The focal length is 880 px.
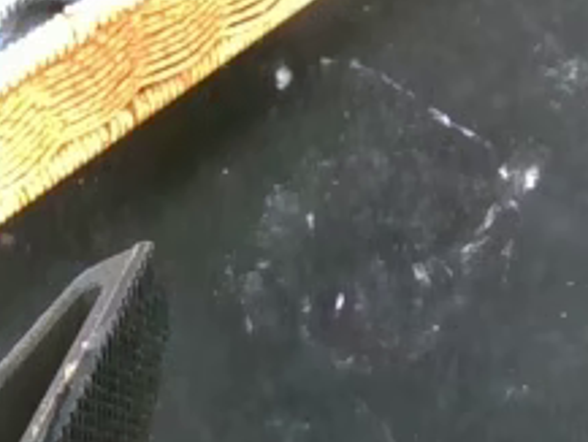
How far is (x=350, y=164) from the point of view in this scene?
296 mm

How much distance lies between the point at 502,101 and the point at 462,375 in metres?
0.098

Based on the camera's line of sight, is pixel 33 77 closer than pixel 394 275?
Yes

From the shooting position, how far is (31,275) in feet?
0.926

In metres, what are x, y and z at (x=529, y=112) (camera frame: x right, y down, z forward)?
(0.083, -0.038, 0.303)

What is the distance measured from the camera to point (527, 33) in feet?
1.028

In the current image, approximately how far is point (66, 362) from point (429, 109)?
22.2cm

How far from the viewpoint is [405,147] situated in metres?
0.298

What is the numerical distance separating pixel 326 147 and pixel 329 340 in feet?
0.215

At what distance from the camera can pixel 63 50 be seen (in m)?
0.237

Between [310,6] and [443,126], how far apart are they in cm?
6.3

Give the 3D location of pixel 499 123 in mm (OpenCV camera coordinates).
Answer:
(72, -34, 302)

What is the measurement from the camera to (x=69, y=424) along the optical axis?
90mm

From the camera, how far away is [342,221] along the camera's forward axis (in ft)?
0.950

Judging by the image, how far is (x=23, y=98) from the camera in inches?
9.58

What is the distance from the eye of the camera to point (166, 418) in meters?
0.268

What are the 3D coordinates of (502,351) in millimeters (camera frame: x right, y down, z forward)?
(68, 42, 276)

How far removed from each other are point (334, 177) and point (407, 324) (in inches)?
2.16

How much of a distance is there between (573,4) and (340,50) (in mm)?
89

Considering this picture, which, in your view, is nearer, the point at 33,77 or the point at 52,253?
the point at 33,77
